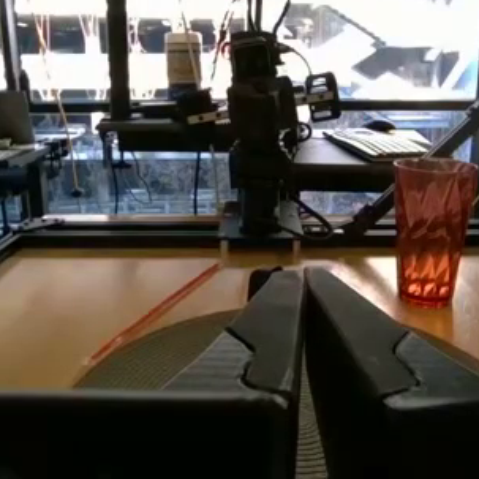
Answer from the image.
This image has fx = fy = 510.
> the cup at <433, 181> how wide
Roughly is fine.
7 centimetres
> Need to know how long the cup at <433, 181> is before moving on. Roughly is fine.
18 centimetres
